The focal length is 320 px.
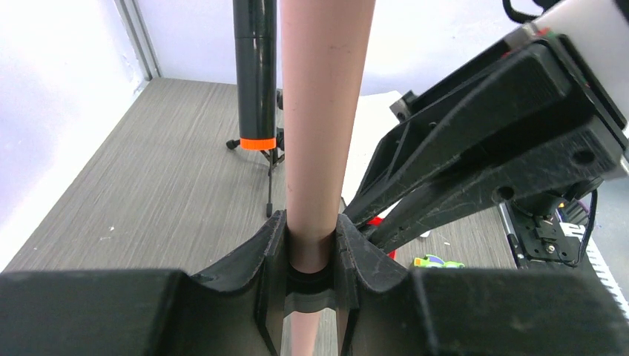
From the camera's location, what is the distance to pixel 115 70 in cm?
64.3

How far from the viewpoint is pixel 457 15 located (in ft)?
1.974

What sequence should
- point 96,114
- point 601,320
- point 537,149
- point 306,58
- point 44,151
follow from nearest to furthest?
point 601,320
point 306,58
point 537,149
point 44,151
point 96,114

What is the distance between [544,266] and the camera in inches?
17.90

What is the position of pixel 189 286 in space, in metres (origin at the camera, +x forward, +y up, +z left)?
(0.040, -0.013, 0.016)

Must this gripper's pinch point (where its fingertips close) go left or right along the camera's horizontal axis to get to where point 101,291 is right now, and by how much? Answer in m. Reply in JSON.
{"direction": "left", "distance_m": 0.019}

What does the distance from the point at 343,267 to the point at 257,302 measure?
0.026 m

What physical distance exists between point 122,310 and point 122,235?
20.10 inches

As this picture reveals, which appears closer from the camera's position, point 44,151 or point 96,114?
point 44,151

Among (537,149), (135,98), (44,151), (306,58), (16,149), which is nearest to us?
(306,58)

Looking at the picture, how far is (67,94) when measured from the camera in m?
0.531

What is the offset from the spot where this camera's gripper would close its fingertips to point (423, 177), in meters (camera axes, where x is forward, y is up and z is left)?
(0.006, 0.019, -0.056)

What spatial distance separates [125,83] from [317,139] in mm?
745

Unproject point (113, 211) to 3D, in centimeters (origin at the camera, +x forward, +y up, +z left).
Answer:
(49.0, -4.9, 30.9)

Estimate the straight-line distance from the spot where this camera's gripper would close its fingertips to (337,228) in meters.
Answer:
0.028

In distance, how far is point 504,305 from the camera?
0.032 metres

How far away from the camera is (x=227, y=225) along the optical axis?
48.5cm

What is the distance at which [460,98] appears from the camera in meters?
0.159

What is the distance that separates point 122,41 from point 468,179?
0.746 m

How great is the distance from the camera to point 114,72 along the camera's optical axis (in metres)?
0.644

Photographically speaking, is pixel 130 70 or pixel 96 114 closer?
pixel 96 114

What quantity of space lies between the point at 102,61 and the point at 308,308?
0.676m

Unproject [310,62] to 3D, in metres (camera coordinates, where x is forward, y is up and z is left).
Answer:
(0.074, 0.027, 0.001)

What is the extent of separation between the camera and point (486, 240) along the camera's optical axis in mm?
486

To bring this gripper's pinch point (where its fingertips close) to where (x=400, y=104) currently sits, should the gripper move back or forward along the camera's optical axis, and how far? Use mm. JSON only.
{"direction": "forward", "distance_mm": 53}

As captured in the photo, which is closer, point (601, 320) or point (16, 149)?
point (601, 320)

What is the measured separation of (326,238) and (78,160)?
603 mm
